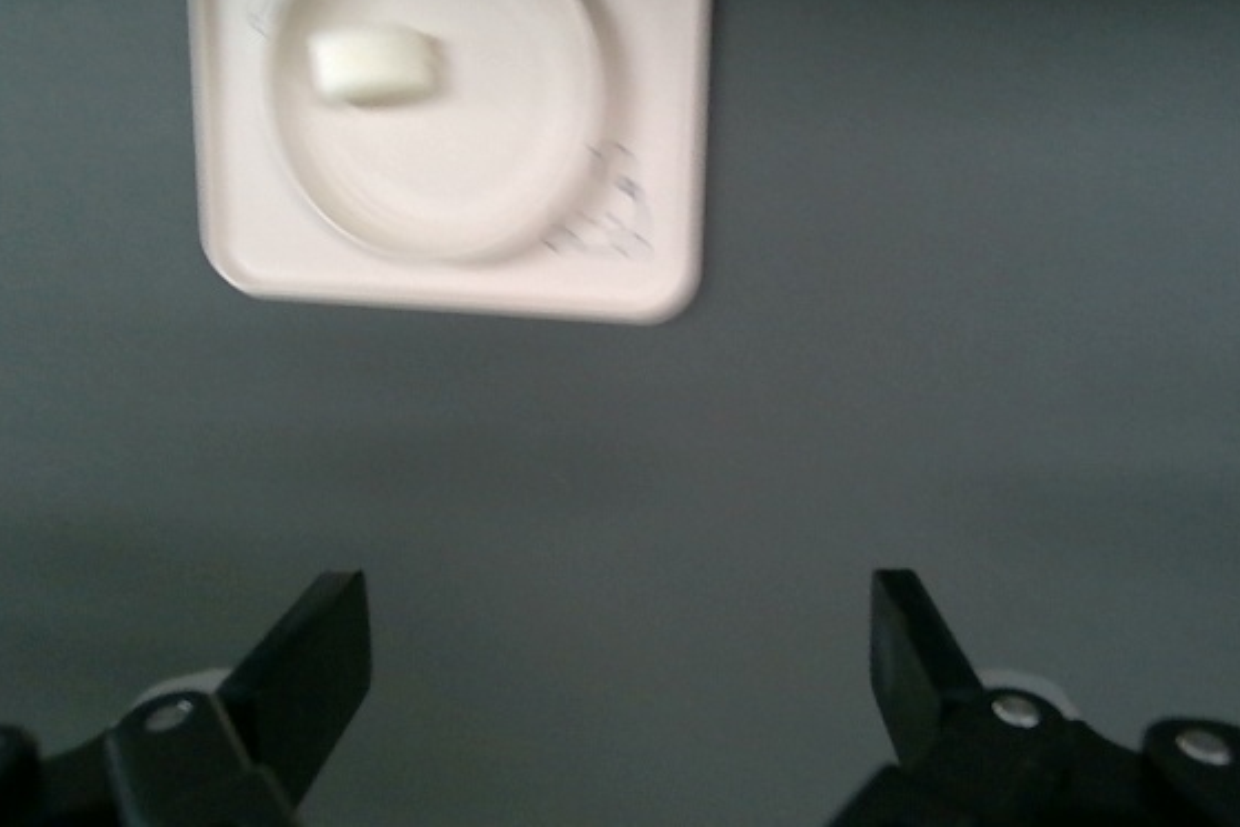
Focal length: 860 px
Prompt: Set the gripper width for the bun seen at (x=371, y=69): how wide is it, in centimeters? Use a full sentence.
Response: The bun seen at (x=371, y=69) is roughly 4.4 centimeters across.

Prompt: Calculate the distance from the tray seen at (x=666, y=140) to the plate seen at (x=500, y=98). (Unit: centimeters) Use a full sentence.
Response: The 3D distance between the tray seen at (x=666, y=140) and the plate seen at (x=500, y=98) comes to 10.1 centimeters.

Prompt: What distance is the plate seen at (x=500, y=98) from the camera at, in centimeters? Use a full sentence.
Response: The plate seen at (x=500, y=98) lies at roughly 50.0 centimeters from the camera.

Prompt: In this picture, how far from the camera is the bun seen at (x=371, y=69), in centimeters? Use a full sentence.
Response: The bun seen at (x=371, y=69) appears at a camera distance of 48.4 centimeters.

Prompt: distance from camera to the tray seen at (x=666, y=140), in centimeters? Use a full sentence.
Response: From where the picture was taken, the tray seen at (x=666, y=140) is about 49.0 centimeters away.

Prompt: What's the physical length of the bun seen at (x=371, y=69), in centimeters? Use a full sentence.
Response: At its longest, the bun seen at (x=371, y=69) measures roughly 7.3 centimeters.

